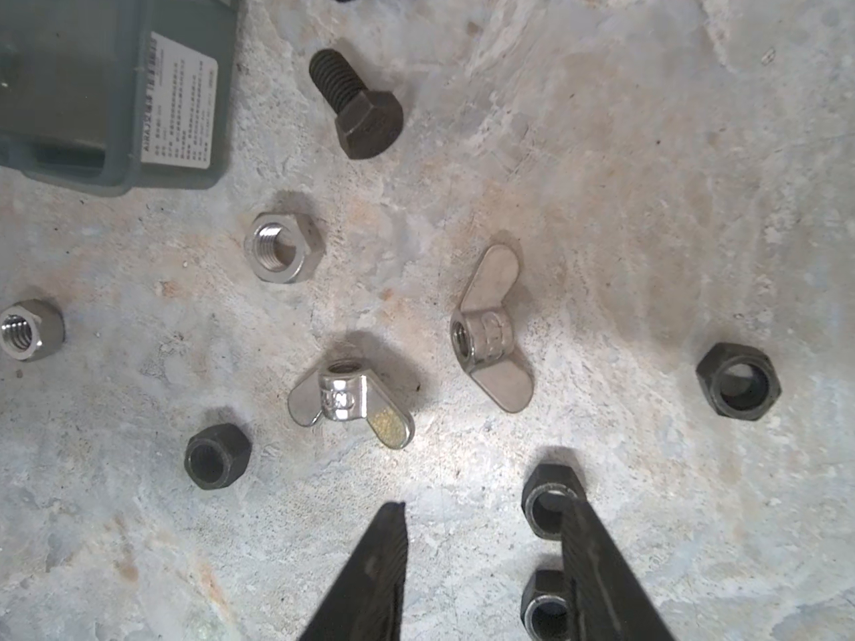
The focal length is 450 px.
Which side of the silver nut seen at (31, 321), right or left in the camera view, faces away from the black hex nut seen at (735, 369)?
left
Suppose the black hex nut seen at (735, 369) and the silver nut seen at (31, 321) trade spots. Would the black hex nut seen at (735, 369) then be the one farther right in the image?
no
